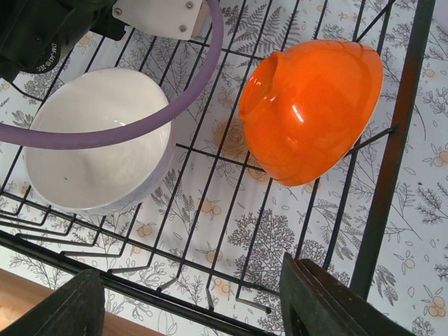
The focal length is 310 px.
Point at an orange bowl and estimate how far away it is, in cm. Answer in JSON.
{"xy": [311, 93], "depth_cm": 20.1}
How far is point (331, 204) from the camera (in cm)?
29.4
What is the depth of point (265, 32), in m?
0.35
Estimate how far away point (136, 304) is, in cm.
28.0
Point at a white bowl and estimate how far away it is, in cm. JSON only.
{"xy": [93, 181], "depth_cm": 25.9}
